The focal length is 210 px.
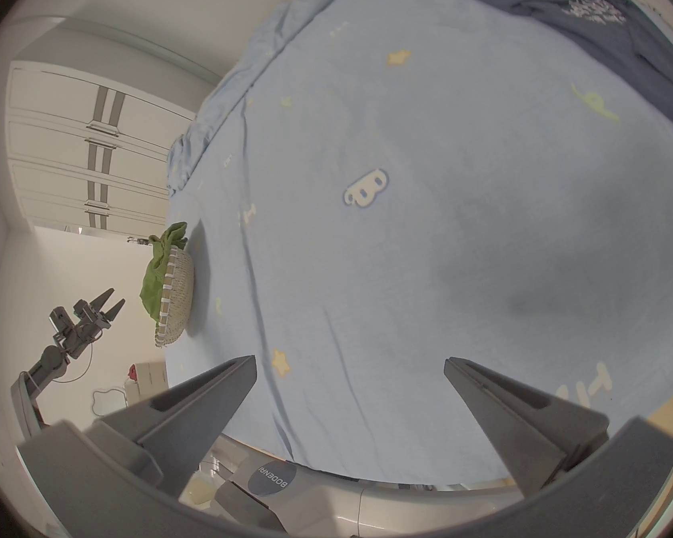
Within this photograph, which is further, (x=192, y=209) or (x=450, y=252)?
(x=192, y=209)

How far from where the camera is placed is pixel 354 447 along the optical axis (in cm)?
17.5

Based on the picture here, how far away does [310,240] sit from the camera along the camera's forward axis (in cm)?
23.7

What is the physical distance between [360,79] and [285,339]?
35.8 cm

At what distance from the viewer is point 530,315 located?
106 mm

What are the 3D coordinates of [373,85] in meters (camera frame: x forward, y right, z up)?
(0.202, 0.044, 0.230)

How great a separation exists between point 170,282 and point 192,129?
799 mm

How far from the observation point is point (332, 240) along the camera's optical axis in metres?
0.22

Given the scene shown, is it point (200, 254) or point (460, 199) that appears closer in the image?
point (460, 199)

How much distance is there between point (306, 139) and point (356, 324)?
256 millimetres

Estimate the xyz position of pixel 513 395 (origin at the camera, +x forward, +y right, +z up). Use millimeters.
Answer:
(48, 58, -43)

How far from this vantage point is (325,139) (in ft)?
0.79

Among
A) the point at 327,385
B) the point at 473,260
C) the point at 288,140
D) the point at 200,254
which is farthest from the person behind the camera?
the point at 200,254

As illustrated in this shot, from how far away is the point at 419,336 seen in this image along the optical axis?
0.15m

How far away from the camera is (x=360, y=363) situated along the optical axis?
0.18 m

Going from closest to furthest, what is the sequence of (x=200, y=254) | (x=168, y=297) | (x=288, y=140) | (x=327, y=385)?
(x=327, y=385) → (x=288, y=140) → (x=168, y=297) → (x=200, y=254)

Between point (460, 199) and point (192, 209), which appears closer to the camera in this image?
point (460, 199)

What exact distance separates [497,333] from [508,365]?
0.03 meters

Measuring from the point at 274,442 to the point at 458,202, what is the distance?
0.38m

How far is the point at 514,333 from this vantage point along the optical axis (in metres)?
0.11

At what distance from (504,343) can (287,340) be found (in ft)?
0.73

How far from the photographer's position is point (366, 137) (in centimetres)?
20.2

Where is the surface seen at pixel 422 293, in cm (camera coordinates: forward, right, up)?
(15.6, 6.8, -2.0)
